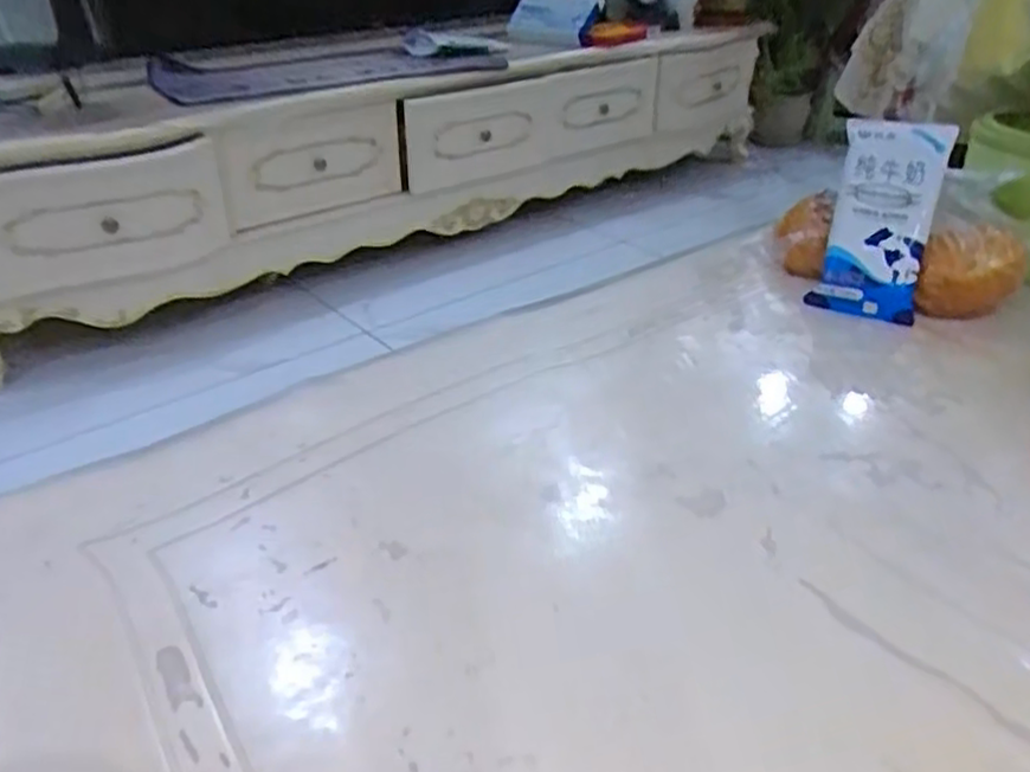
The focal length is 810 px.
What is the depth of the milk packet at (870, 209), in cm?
70.3
